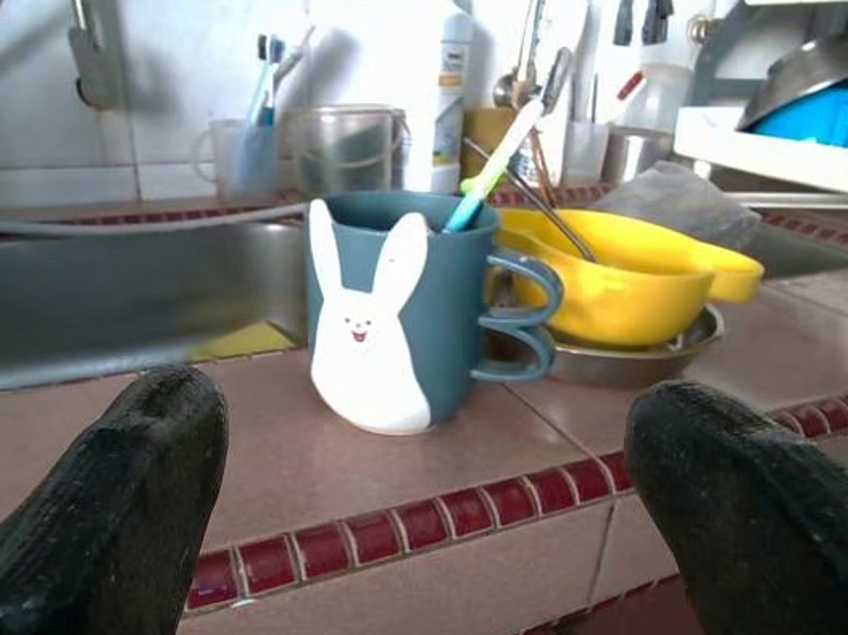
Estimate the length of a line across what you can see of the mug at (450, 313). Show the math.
Real span ≈ 10.0 cm
Endpoints: (308, 313), (552, 313)
Span in pixels = 552 − 308 = 244 px
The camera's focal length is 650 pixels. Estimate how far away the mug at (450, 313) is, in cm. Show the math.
Distance from the camera = focal length × real span ÷ span in pixels = 650 × 10.0 ÷ 244 = 26.6 cm
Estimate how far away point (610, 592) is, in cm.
29.8
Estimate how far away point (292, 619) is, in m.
0.224
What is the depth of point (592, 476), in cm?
26.8
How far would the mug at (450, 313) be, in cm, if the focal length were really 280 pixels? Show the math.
Distance from the camera = focal length × real span ÷ span in pixels = 280 × 10.0 ÷ 244 = 11.5 cm
